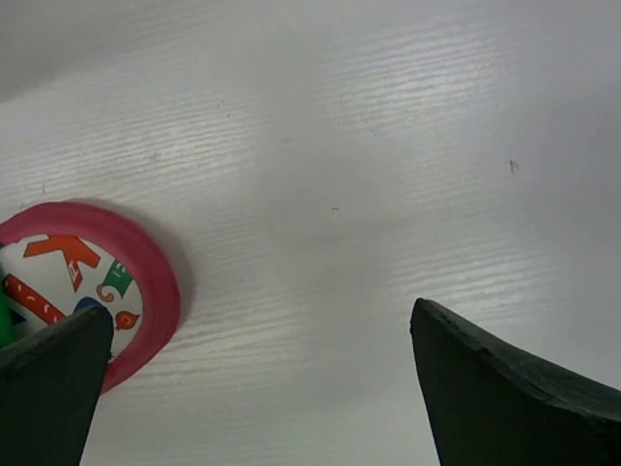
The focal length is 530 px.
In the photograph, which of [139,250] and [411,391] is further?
[411,391]

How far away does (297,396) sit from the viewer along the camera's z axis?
0.30 metres

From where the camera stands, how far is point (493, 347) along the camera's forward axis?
0.11 m

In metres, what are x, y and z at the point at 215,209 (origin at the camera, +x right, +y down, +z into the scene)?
(-0.052, -0.013, 0.285)

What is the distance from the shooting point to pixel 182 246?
28.9 centimetres

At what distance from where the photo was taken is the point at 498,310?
0.926 feet

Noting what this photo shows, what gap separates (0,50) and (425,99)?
0.762ft

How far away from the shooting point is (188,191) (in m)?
0.28

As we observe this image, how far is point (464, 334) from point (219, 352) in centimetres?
20.8

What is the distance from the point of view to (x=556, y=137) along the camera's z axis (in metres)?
0.27

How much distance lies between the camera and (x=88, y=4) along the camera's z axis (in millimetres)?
273

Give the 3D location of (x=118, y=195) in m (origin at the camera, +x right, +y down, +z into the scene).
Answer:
(-0.108, -0.021, 0.288)

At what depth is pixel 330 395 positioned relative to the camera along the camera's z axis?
29.6 centimetres

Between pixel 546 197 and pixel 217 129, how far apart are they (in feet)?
0.57

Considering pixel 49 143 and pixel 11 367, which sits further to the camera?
pixel 49 143

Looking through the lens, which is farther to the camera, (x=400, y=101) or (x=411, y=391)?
(x=411, y=391)

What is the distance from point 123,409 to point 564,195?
274 mm
